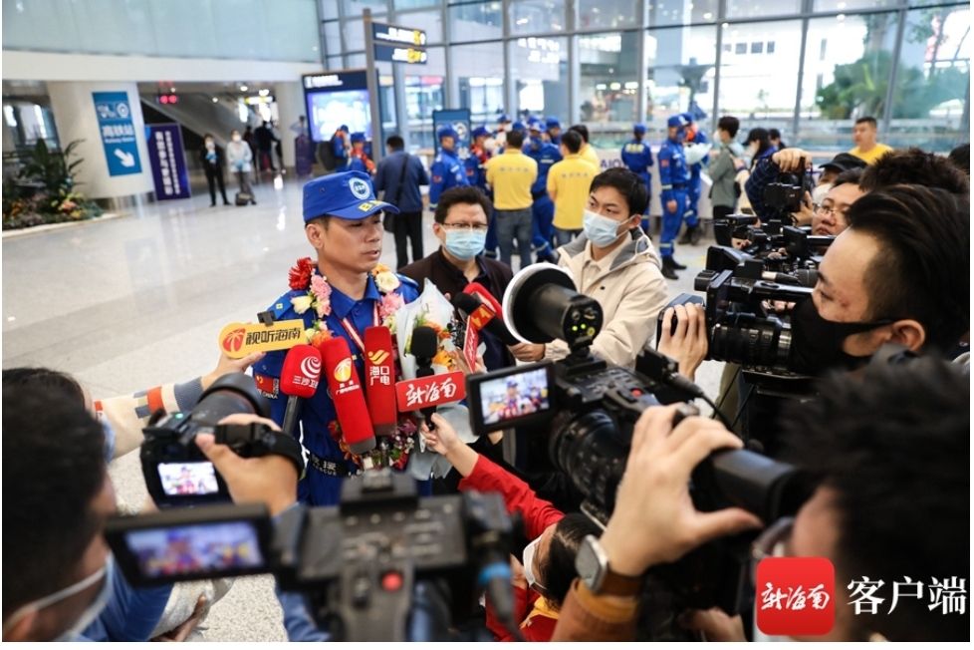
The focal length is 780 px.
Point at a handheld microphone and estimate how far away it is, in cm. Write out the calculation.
Position in the image: (348, 396)
Opposite edges: (331, 338), (364, 453)
Apparent span = sqrt((364 - 331)**2 + (453 - 338)**2) = 120 px
Actual span ~ 25.2 cm
Distance = focal length * actual span / apparent span = 780 * 25.2 / 120 = 163.8 cm
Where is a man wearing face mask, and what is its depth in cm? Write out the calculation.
Position in the image: (611, 271)
Opposite edges: (602, 357), (625, 169)
Apparent span = sqrt((625 - 602)**2 + (357 - 169)**2) = 189 px
Actual span ~ 58.6 cm
Distance = focal length * actual span / apparent span = 780 * 58.6 / 189 = 241.8 cm
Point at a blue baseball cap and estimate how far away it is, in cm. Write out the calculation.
Position in the image: (342, 197)
Opposite edges: (304, 196), (398, 208)
Apparent span = sqrt((398 - 304)**2 + (208 - 196)**2) = 95 px
Actual span ~ 23.2 cm
Distance = focal length * actual span / apparent span = 780 * 23.2 / 95 = 190.5 cm
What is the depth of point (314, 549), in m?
0.86
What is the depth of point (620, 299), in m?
2.37
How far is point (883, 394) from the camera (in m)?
0.88
